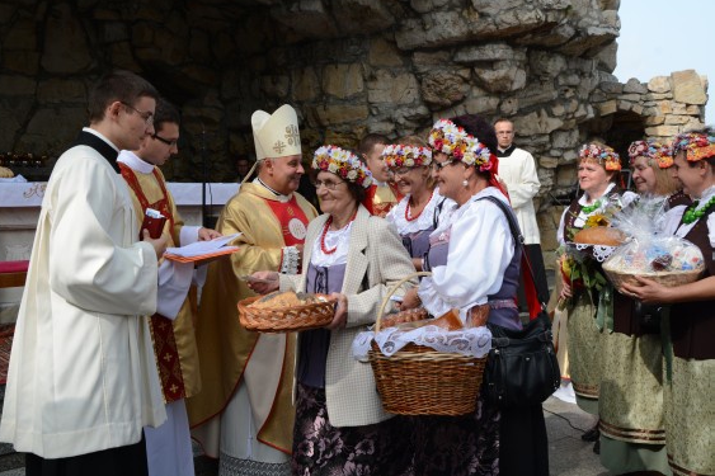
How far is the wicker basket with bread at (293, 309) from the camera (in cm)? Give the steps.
Endpoints: (237, 312), (336, 312)
True span ≈ 37.7 cm
Span in pixels = 336 - 237 = 99 px
Focal length ≈ 720 px
Distance from the camera = focal length · true span / span in pixels = 720 · 37.7 / 99 = 274.2 cm
